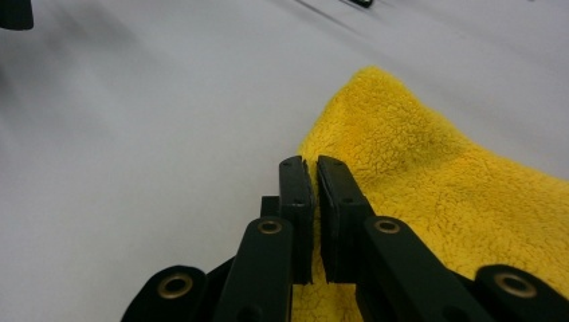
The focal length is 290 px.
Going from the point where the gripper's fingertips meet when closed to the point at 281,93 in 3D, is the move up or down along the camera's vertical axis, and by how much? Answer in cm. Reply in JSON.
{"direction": "up", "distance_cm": 5.0}

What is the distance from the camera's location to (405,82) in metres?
0.18

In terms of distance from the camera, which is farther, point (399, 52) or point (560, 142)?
point (399, 52)

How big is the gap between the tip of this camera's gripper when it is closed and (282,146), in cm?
6.0

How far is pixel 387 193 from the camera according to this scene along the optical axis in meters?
0.10

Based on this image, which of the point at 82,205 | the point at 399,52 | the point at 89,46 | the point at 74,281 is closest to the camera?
the point at 74,281

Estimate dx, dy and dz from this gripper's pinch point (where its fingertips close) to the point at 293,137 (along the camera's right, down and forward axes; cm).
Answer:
(-0.3, -2.0, 6.0)

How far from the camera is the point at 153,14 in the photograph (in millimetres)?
250

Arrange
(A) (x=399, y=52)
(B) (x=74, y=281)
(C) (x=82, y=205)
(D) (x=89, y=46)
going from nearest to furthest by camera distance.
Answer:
(B) (x=74, y=281) < (C) (x=82, y=205) < (A) (x=399, y=52) < (D) (x=89, y=46)

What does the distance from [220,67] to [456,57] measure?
0.16 meters

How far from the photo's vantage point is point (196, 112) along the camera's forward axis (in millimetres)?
190

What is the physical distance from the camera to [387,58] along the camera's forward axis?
7.72 inches

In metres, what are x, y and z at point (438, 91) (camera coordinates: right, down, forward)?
(0.095, -0.042, 0.178)

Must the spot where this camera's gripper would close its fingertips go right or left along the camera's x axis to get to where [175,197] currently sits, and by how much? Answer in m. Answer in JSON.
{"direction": "left", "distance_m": 0.069}

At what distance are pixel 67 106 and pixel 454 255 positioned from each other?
244 millimetres

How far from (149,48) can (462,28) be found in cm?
23.2

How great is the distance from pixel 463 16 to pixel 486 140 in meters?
0.11

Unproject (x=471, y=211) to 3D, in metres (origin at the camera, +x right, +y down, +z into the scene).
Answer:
(0.059, 0.016, 0.091)

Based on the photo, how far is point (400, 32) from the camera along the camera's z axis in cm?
20.7

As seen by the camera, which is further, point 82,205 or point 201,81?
point 201,81

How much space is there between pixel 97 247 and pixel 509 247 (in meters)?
0.18

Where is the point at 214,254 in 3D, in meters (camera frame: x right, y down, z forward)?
(-0.034, 0.046, 0.143)

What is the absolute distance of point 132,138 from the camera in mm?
184

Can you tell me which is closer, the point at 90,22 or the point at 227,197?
the point at 227,197

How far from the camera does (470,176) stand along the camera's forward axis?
9.7cm

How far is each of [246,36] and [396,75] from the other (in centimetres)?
11.4

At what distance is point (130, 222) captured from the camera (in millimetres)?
156
